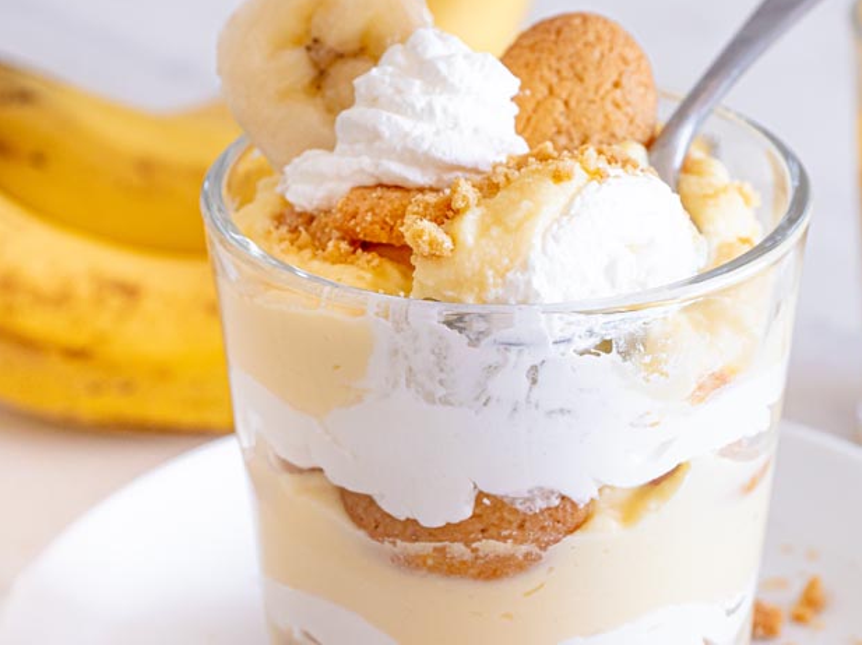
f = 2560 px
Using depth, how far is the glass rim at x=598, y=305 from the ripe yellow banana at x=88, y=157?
Roughly 0.225 meters
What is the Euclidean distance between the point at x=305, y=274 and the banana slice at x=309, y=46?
Roughly 0.048 meters
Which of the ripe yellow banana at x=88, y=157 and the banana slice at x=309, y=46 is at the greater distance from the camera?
The ripe yellow banana
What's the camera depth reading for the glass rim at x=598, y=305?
Roughly 0.316 meters
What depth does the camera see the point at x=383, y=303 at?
Roughly 0.319 meters
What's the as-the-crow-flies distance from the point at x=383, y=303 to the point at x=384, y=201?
Roughly 0.021 meters
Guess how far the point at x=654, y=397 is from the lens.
Roughly 0.325 meters
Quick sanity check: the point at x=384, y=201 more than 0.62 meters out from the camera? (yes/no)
No
